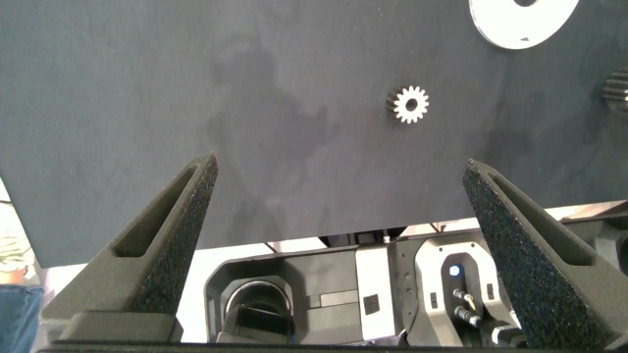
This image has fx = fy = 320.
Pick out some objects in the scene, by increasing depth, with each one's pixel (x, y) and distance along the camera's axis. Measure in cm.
- white disc: [505, 24]; 36.2 cm
- small metal gear: [409, 105]; 37.0 cm

